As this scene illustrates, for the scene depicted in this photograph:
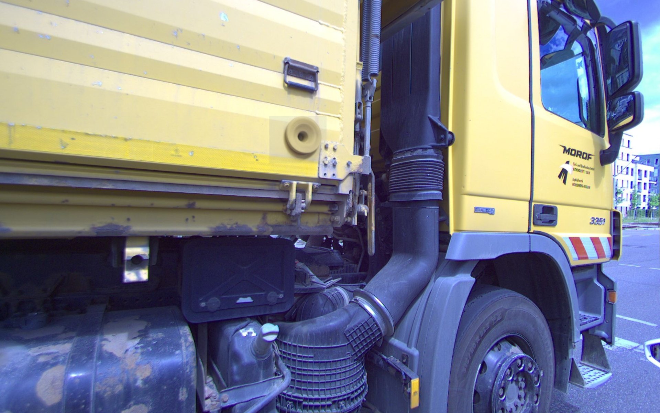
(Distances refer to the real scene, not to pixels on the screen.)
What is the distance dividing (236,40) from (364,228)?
144cm

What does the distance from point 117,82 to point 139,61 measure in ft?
0.38

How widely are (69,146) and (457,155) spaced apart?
56.9 inches

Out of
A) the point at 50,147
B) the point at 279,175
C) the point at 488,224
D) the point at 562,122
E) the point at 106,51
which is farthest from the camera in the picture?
the point at 562,122

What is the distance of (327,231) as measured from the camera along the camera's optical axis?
291 centimetres

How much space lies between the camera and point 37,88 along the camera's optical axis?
1.02 m

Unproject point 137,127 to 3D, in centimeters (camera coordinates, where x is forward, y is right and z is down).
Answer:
(120, -69, -28)

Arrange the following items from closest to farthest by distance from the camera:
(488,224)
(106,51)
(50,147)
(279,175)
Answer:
(50,147)
(106,51)
(279,175)
(488,224)

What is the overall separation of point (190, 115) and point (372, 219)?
1232mm

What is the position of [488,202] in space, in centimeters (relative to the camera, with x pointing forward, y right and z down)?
(158, 73, -3)

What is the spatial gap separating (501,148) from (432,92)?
42 centimetres

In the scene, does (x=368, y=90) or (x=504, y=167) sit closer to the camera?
(x=368, y=90)

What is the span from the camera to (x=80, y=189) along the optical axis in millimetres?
1013

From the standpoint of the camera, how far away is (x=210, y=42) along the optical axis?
102 cm

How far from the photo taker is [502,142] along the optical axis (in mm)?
1577

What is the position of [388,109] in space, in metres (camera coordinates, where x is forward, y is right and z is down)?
(1.83, 0.31, -0.51)

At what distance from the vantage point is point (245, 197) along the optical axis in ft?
3.78

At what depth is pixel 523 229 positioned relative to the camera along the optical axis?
1.86 m

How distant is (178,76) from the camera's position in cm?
128

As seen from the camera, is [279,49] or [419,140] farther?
[419,140]

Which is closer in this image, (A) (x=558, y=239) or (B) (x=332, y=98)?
(B) (x=332, y=98)

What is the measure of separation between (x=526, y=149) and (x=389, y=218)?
2.62 ft

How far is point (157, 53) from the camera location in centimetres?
120
